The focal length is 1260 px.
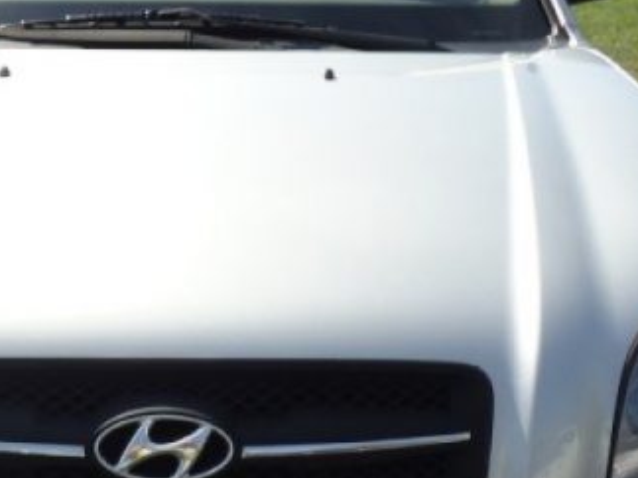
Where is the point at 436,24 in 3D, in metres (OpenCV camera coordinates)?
(0.24, -0.44, 2.66)

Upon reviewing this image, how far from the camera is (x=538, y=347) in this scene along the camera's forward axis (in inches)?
68.0

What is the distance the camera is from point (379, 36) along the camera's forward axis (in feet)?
8.46

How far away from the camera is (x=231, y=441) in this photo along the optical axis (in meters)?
1.64

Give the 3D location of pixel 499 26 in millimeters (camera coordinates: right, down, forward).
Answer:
(366, -437, 2686)

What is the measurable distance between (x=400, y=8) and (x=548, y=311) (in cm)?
111

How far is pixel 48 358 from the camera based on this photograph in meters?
1.61

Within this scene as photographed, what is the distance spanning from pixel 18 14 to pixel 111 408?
1.18 metres

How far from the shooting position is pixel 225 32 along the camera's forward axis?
2.52 m

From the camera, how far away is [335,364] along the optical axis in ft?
5.46

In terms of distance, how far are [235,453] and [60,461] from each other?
230 mm

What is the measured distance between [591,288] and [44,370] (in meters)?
0.77

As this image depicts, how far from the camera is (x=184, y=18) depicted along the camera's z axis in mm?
2531

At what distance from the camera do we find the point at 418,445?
5.54ft

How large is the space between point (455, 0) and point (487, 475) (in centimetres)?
135

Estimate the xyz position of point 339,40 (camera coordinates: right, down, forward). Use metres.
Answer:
(0.04, -0.39, 2.55)

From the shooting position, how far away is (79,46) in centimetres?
241
